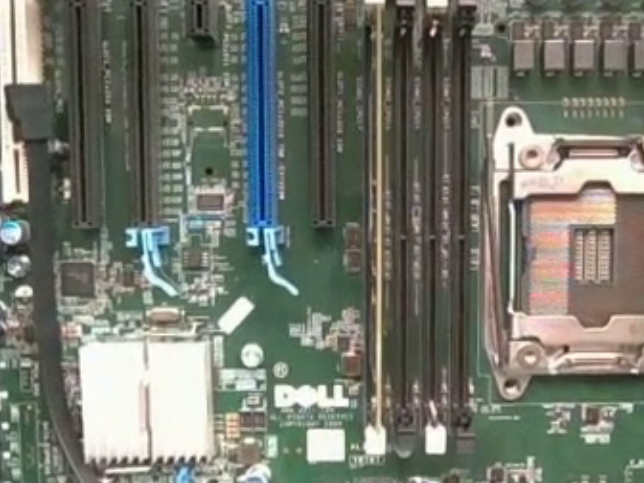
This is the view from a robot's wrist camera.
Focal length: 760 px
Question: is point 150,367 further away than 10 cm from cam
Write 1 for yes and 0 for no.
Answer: 1

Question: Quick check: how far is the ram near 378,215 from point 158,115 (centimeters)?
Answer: 8.4 cm

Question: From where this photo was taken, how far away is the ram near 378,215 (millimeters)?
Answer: 263 mm

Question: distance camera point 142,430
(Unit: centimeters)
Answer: 26.5 cm

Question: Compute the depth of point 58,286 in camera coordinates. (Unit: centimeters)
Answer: 27.4 cm

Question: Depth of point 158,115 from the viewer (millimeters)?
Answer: 267 mm

